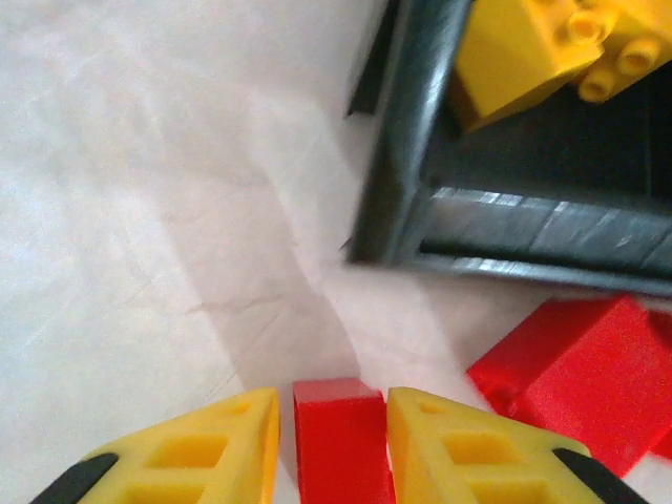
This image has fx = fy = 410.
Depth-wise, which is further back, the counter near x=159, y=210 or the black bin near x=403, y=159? The counter
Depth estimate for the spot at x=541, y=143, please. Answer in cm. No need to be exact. About 14 centimeters
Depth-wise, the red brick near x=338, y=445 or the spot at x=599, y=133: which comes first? The red brick near x=338, y=445
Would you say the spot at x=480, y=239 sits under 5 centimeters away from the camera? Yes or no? No
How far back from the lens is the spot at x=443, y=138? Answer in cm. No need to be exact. About 14 centimeters
